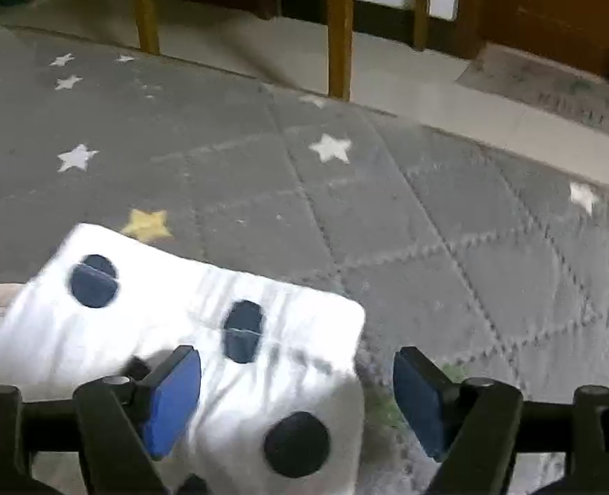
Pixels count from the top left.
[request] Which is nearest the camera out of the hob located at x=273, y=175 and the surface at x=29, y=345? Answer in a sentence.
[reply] I can't find the hob in this picture.
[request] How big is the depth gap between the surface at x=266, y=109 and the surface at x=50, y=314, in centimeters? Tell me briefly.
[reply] Estimated 14.0 centimetres.
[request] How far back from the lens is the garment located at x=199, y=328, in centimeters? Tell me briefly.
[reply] About 17.1 centimetres from the camera.
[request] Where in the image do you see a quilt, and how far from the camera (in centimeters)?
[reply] x=435, y=222, 23.5 centimetres
